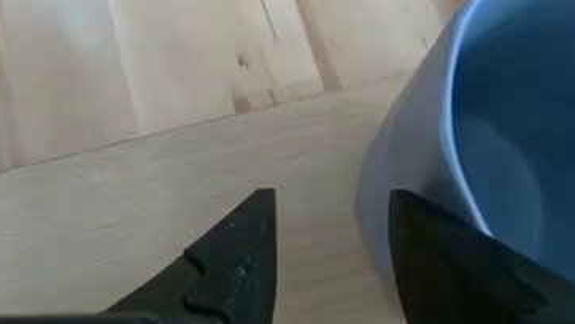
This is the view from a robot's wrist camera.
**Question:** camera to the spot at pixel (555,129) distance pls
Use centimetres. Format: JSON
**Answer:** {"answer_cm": 16.3}

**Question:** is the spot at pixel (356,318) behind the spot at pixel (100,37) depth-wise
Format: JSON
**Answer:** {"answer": false}

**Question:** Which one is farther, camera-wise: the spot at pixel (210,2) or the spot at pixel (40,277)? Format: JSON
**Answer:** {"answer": "spot at pixel (210,2)"}

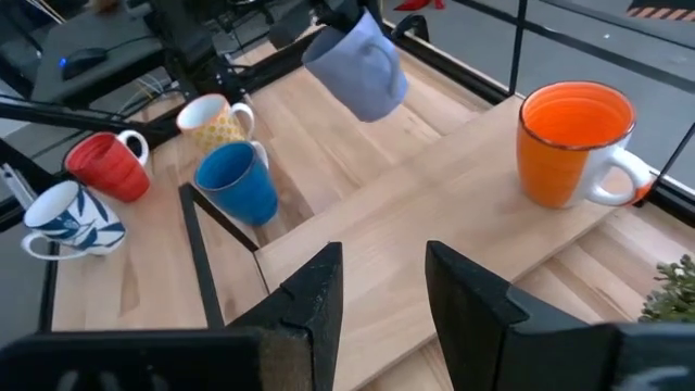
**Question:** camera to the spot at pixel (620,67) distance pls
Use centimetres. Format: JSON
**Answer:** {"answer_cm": 166.7}

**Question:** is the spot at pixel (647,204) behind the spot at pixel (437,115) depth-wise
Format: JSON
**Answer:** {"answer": false}

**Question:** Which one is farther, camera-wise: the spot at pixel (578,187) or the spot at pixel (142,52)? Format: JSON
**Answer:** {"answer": "spot at pixel (142,52)"}

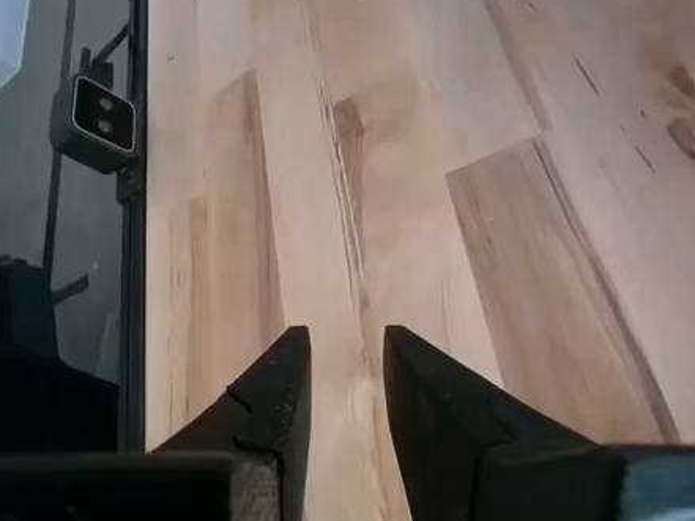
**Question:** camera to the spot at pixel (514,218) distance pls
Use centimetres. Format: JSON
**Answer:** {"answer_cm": 19.8}

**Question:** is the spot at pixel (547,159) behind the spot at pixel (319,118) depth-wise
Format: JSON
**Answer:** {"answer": false}

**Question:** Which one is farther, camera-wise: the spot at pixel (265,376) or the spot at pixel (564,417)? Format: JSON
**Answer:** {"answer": "spot at pixel (564,417)"}

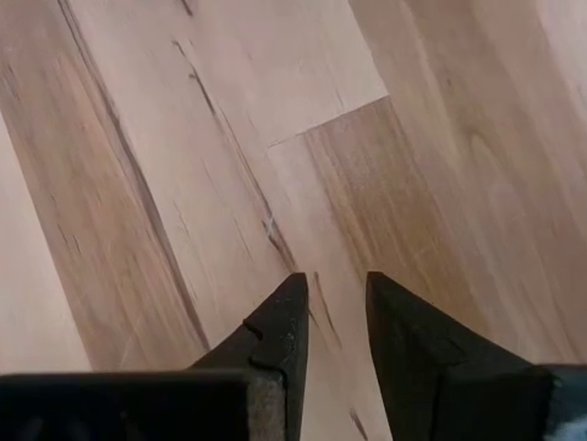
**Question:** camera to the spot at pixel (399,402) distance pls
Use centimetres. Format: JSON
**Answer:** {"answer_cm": 7.8}

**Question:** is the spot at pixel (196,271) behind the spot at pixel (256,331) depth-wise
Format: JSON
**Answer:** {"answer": true}

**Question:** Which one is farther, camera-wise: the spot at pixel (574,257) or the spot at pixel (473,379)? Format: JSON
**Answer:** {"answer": "spot at pixel (574,257)"}

